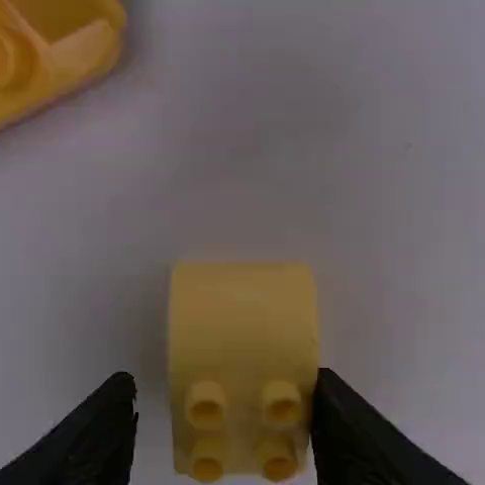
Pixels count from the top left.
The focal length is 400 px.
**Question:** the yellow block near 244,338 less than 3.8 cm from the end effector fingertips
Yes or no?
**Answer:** yes

